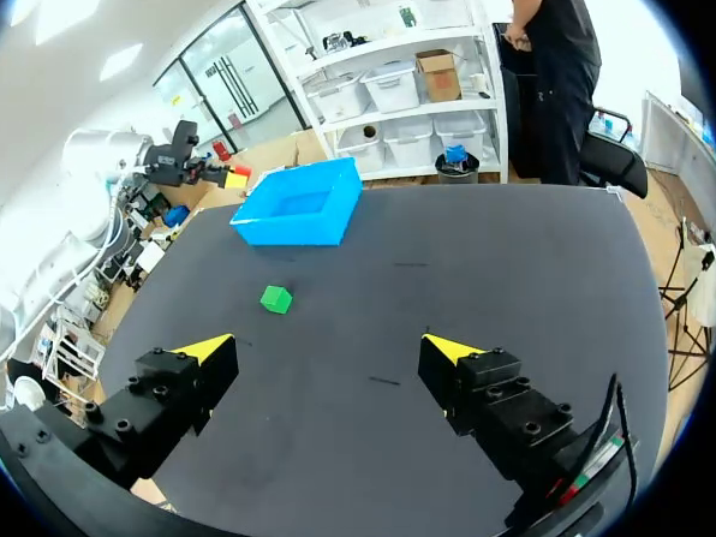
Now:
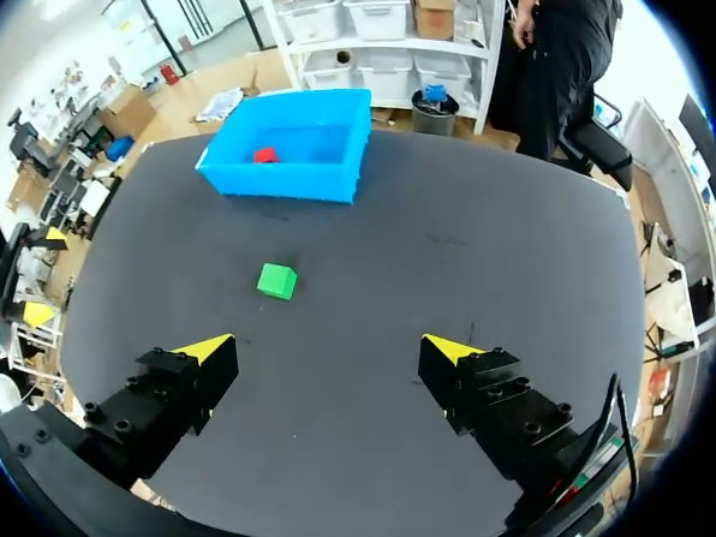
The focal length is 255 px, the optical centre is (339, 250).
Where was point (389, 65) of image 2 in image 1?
[411, 134]
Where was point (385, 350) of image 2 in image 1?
[349, 350]
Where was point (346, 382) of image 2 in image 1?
[315, 376]
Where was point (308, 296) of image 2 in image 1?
[303, 311]
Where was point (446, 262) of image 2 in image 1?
[409, 280]
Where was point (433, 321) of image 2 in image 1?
[392, 327]
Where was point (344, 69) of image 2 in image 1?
[372, 143]
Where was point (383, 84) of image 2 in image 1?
[409, 154]
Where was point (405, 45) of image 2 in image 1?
[421, 111]
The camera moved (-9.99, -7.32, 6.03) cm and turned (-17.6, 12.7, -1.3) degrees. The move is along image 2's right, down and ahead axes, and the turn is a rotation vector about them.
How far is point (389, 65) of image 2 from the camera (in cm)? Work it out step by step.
In image 1: (411, 134)
Lens distortion: too large to triangulate
Estimated depth ≈ 107.8 cm
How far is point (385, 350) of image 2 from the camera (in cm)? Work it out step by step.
In image 1: (349, 350)
Lens distortion: small
Without the rotation = (349, 350) rotated by (17.6, -12.7, 1.3) degrees = (291, 267)
Disparity in x = 291 - 385 = -94 px
Pixels from centre = 291 - 339 = -48 px
Depth = (focal length × move right - pixels from centre × move ahead) / disparity = (255 × (-9.99) - (-48) × 6.03) / (-94) = (-2547.45 - (-289.44)) / (-94) = -2258.01 / (-94) = 24.0 cm
